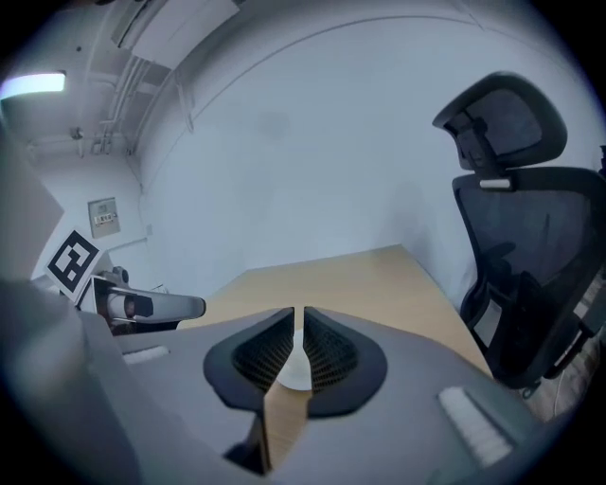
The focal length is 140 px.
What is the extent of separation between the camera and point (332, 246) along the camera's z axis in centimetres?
69.8

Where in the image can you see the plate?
(296, 376)

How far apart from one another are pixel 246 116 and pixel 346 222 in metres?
0.863

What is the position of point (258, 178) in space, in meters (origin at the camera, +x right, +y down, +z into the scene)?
(-0.239, -0.342, 0.750)

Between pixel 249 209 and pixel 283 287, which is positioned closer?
pixel 283 287

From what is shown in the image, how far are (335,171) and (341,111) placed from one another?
30.2cm

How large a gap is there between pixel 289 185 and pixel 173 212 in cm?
131.5

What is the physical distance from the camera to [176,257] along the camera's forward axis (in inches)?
51.59

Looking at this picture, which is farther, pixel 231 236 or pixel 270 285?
pixel 231 236

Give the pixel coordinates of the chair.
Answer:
[529, 237]

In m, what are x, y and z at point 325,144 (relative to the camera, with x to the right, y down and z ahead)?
(0.109, -0.442, 0.592)

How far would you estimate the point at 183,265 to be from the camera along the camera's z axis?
1.278 m

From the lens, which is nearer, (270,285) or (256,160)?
(270,285)

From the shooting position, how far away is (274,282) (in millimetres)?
636

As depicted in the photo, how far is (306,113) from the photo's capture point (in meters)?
0.578

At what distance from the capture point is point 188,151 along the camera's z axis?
92.0cm

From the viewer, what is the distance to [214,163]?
2.761 ft

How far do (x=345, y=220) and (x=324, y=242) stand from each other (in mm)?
148

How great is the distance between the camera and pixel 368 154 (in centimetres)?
53.8
